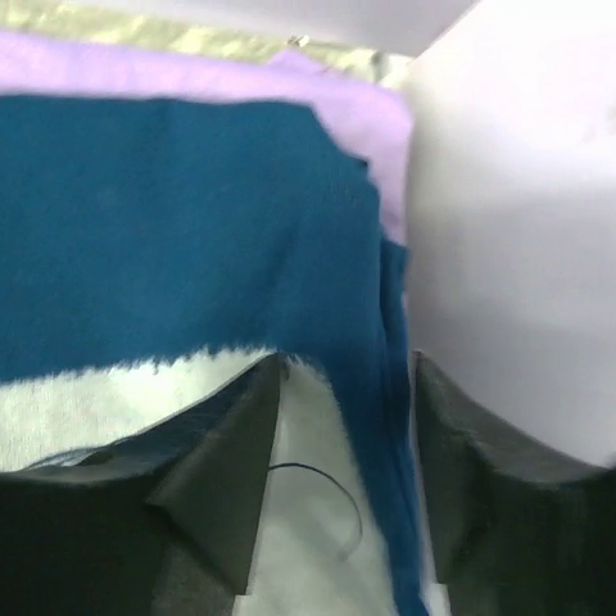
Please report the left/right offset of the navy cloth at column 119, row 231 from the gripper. Left by 62 mm
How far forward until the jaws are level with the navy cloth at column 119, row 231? Approximately 22 mm
